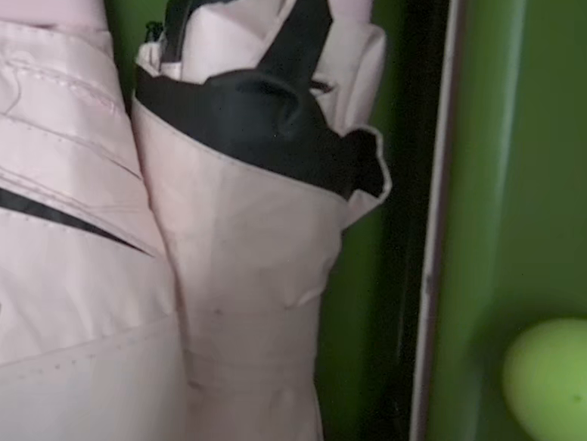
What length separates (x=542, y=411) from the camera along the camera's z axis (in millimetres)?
111

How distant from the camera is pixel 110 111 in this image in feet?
0.400

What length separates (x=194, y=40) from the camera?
0.402ft

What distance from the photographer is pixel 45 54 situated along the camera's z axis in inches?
4.43

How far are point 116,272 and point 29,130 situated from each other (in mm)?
37

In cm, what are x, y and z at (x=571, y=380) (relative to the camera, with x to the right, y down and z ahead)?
(4.6, 2.6, 11.0)

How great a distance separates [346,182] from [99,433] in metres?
0.086

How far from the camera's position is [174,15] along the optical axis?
0.130 meters

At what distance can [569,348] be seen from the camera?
11.2cm

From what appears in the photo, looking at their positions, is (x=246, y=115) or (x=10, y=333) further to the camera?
(x=246, y=115)

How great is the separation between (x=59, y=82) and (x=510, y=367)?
112 millimetres

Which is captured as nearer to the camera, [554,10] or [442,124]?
[554,10]

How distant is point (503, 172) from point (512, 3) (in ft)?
0.107

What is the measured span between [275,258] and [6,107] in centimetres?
7.6

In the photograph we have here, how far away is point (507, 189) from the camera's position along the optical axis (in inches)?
5.00

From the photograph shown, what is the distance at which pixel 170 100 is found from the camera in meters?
0.125

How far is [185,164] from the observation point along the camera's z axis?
0.410ft

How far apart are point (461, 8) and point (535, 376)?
0.074m

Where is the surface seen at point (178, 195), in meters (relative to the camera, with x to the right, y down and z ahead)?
(-0.030, -0.006, 0.127)

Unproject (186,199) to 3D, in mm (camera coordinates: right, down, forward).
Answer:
(-27, -5, 127)
